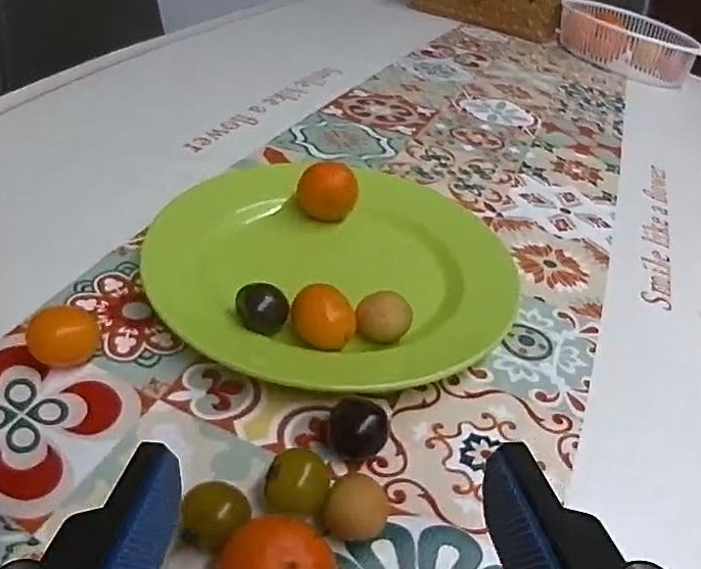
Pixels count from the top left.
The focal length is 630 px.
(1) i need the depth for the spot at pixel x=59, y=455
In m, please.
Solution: Around 0.254 m.
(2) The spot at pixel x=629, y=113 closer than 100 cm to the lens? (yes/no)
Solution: Yes.
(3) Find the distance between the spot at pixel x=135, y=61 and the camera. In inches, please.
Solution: Around 26.8 in.
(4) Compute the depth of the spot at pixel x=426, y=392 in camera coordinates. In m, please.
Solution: Around 0.316 m.
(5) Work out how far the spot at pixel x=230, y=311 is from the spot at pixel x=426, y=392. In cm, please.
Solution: Around 11.2 cm.
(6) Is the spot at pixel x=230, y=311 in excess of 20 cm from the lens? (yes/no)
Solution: Yes.
